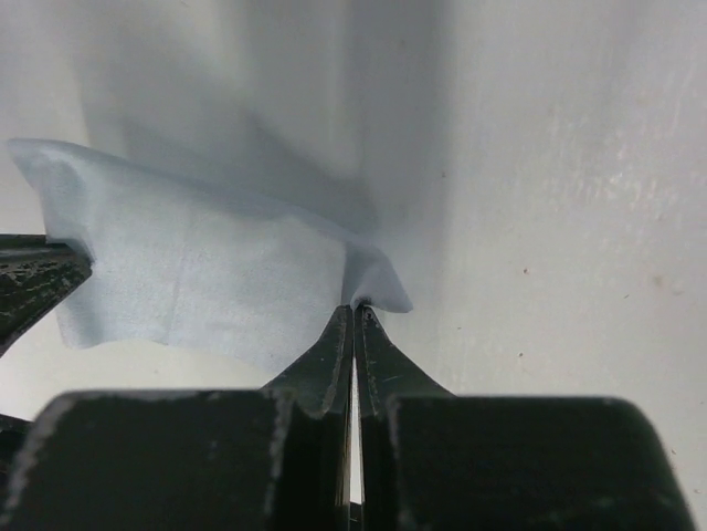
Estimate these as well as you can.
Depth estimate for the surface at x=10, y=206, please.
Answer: ~19.1 cm
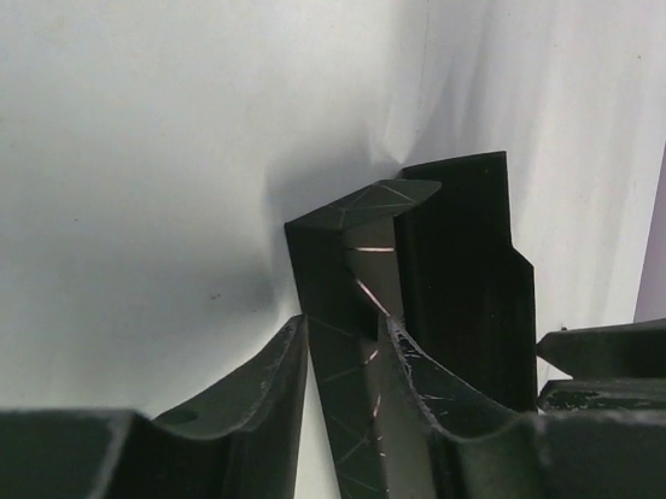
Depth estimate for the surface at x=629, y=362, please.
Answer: ~21.2 cm
